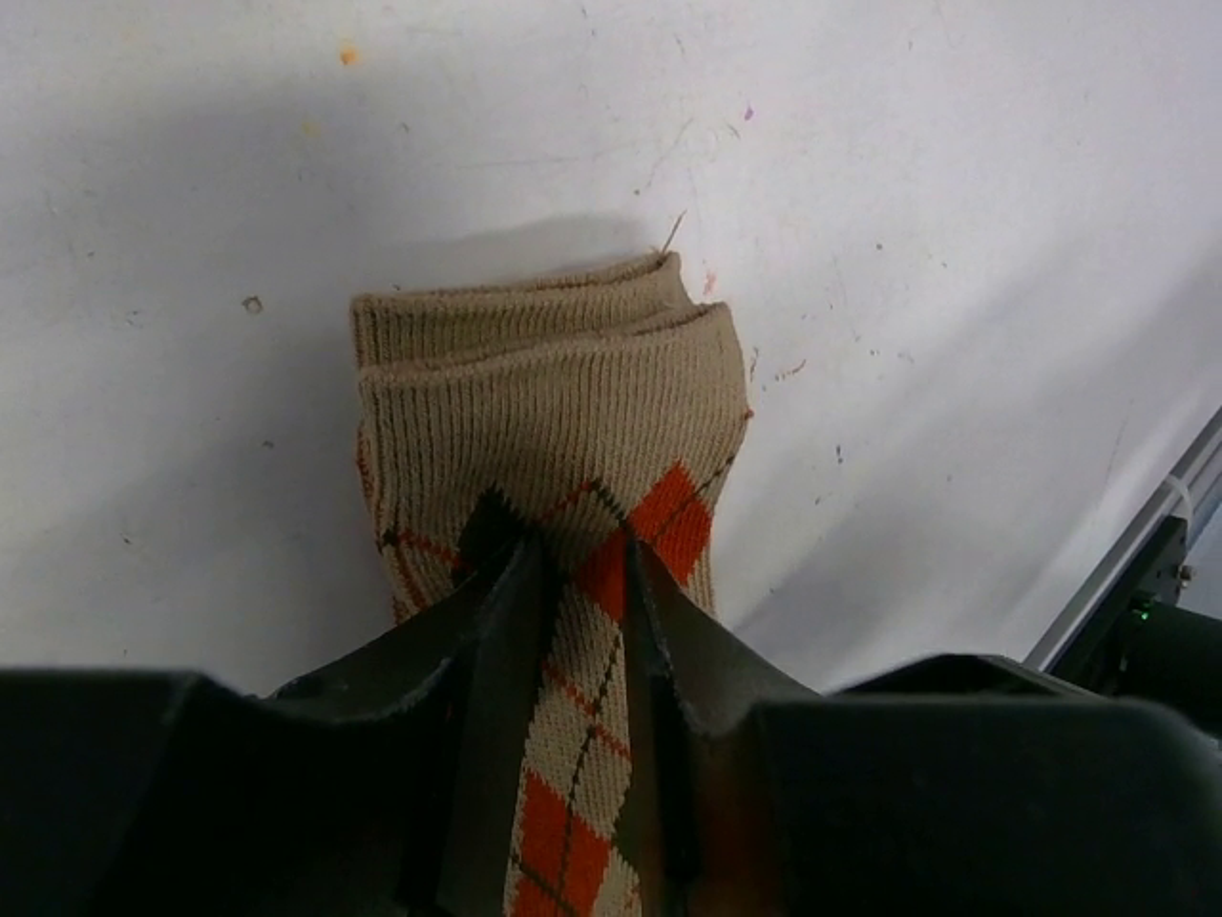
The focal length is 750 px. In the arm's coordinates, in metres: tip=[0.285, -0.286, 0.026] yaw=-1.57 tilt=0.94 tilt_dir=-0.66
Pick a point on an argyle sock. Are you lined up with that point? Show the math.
Argyle sock: pixel (569, 409)
Where the gripper would land if lowered straight down: (578, 552)
Error right in the image ≈ -0.008 m
Error up in the image ≈ 0.030 m
Image right, in the arm's axes = (cos(yaw), sin(yaw)) = (cos(-1.57), sin(-1.57)) = (0.001, -1.000)
Image up, in the arm's axes = (-sin(yaw), cos(yaw)) = (1.000, 0.001)
Move = error right · image right + error up · image up = -0.008 · (0.001, -1.000) + 0.030 · (1.000, 0.001) = (0.030, 0.008) m
Target = tip + move = (0.285, -0.286) + (0.030, 0.008) = (0.315, -0.278) m
Distance to move = √(0.030² + 0.008²) = 0.031 m
Lined up (within 0.02 m)? 0.031 ≥ 0.02, so no
